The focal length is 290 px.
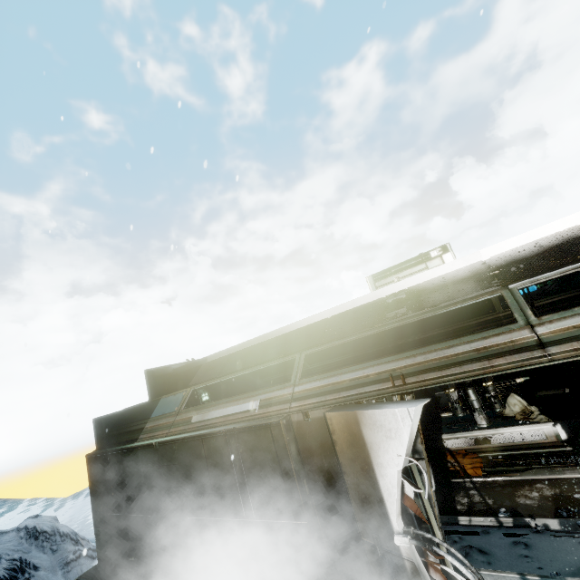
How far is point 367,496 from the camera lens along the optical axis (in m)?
3.60

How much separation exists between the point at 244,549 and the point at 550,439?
8015 mm

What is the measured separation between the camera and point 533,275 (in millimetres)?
4605

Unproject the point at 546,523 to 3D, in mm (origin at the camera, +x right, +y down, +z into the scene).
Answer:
(4502, 4089, 5082)

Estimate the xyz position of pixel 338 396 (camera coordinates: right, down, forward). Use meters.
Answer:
(0.75, 1.66, 4.51)

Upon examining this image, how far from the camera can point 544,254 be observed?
4867 mm

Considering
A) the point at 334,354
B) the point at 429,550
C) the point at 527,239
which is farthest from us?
the point at 334,354

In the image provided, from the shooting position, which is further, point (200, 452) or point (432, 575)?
point (200, 452)

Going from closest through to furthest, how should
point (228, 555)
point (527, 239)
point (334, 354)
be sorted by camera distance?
point (228, 555)
point (527, 239)
point (334, 354)

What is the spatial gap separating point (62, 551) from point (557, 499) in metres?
15.2

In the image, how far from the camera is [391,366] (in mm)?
4309

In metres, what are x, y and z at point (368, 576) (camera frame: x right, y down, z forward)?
(1.08, 3.96, 4.01)

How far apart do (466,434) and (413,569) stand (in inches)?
276

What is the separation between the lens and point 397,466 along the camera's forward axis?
3217 millimetres

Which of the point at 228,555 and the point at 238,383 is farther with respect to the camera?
the point at 238,383

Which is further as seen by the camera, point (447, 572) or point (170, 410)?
point (170, 410)

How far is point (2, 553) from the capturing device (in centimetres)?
995

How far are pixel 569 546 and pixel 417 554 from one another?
3373 mm

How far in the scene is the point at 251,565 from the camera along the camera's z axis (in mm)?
4871

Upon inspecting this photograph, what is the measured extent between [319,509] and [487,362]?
333 cm

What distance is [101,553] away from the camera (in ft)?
24.8

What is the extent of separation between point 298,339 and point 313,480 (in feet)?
11.0

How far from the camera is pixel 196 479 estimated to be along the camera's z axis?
18.7 feet
